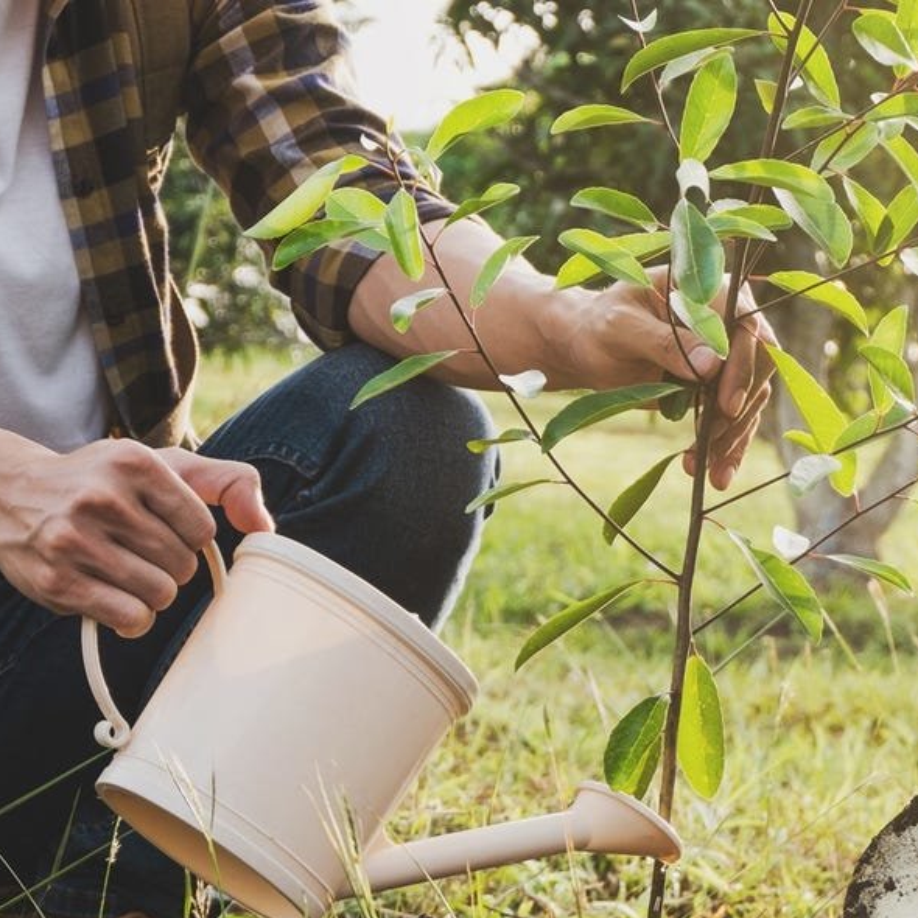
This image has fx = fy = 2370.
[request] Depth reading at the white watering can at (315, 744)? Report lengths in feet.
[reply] 3.9 ft.
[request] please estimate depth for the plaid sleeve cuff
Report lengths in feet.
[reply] 4.8 ft.
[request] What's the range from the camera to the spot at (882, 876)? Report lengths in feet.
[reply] 4.4 ft.
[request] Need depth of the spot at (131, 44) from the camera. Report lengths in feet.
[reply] 4.8 ft.
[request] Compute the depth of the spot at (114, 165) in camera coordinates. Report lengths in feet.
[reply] 4.8 ft.
